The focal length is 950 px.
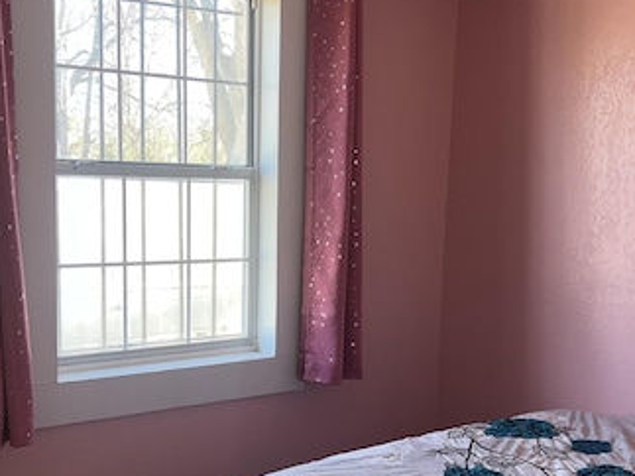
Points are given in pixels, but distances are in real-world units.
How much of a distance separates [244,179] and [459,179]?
0.87 m

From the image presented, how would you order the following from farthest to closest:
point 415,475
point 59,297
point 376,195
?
point 376,195
point 59,297
point 415,475

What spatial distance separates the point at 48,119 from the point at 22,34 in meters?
0.24

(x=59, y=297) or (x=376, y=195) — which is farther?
(x=376, y=195)

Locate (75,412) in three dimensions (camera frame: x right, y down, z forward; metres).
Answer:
(-0.75, 0.54, 2.93)

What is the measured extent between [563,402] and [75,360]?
1.69 m

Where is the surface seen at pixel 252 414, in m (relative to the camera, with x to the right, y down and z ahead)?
(-0.23, 0.62, 3.34)

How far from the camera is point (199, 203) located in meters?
3.31

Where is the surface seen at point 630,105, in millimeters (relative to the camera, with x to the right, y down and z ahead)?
(1019, -430, 3114)

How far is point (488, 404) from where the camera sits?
143 inches

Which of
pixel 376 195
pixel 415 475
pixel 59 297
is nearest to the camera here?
pixel 415 475

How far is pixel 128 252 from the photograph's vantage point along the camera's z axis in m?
3.16

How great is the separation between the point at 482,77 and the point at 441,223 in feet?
1.90

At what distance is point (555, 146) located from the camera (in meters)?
3.35

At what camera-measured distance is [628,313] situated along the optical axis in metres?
3.12

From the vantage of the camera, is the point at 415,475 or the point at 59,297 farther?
the point at 59,297

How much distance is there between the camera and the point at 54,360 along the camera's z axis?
9.51ft

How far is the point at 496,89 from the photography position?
11.7ft

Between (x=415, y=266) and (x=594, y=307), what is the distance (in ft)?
2.48

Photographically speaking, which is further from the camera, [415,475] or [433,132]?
[433,132]

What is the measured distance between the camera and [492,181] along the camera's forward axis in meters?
3.59

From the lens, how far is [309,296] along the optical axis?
3.36 m

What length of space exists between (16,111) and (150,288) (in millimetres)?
750
